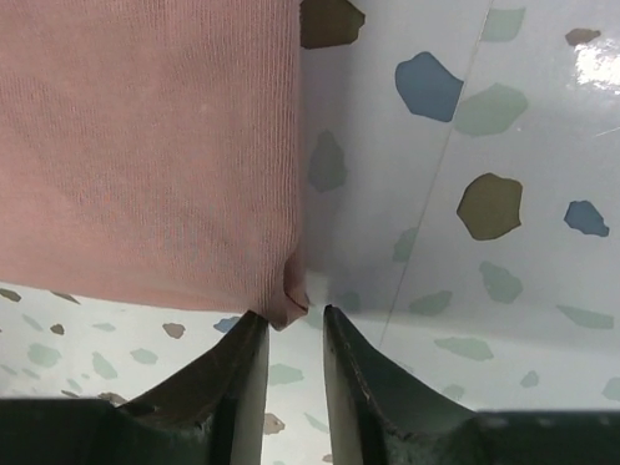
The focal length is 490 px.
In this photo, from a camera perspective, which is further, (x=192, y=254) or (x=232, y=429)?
(x=192, y=254)

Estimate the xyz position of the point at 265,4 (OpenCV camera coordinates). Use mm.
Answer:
(-8, -40, 88)

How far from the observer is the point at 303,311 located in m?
0.15

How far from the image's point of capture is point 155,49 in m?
0.10

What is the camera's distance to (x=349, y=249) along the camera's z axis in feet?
0.45

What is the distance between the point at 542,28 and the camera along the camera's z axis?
0.294 ft

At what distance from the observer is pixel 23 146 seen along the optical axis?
0.394 feet

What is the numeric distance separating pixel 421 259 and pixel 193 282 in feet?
0.20

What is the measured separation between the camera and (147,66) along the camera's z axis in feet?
0.33

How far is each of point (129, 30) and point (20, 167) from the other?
5.2cm

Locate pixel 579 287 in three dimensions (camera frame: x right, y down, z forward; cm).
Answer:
(6.7, 1.4, 12.3)

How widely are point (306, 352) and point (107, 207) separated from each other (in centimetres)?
8.5

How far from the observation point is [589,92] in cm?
9.4

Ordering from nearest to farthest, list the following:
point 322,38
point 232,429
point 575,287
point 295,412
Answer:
1. point 232,429
2. point 322,38
3. point 575,287
4. point 295,412

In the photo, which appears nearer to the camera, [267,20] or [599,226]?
[267,20]

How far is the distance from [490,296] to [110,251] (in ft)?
0.34

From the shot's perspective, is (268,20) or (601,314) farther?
(601,314)

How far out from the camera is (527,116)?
0.10m

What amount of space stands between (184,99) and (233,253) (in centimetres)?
4.0

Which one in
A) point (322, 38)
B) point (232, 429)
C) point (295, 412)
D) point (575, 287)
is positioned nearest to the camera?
point (232, 429)

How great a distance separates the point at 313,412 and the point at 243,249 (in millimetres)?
102

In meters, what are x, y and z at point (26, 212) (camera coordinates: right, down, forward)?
(-0.077, -0.005, 0.132)

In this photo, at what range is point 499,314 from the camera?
13.6 cm
